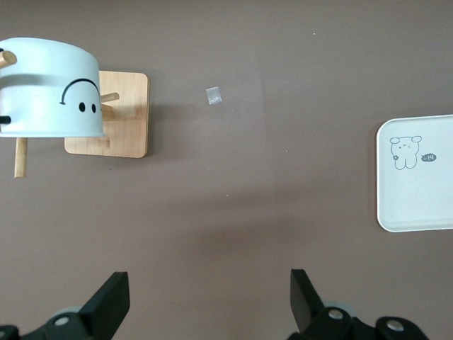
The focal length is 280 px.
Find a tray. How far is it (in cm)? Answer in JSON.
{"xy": [414, 146], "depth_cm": 51.8}
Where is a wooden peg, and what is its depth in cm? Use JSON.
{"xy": [19, 149], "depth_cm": 30.4}
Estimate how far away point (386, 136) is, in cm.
51.7
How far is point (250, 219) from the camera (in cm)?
54.5
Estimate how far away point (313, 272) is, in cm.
55.5
